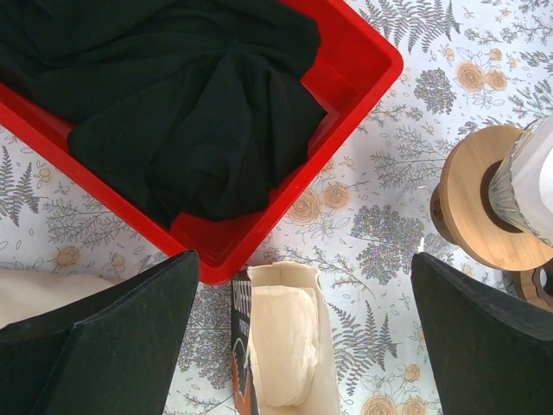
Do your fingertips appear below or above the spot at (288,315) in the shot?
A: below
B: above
B
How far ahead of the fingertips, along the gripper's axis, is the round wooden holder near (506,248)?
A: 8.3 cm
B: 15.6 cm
A
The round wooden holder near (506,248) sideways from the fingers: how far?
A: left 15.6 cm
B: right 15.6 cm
B
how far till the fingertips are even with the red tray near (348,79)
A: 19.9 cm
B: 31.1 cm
B
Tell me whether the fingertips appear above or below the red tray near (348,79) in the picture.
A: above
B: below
B
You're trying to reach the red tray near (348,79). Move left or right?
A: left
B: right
B
